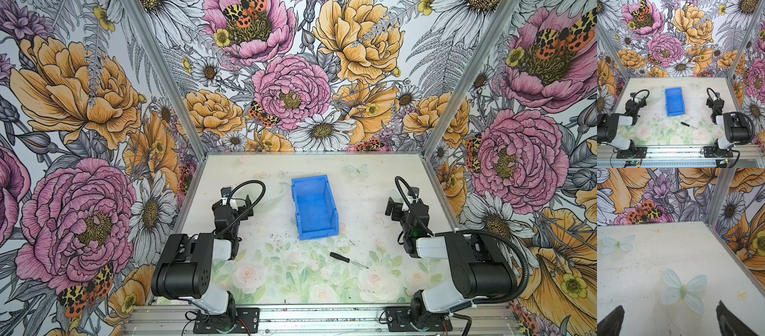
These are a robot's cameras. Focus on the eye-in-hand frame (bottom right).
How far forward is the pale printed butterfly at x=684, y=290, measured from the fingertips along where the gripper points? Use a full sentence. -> The remaining forward travel before the fingers are even with the pale printed butterfly at x=684, y=290 is 3.5 in.
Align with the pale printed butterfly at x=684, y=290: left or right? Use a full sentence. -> With respect to the fingers, the pale printed butterfly at x=684, y=290 is located on the right.
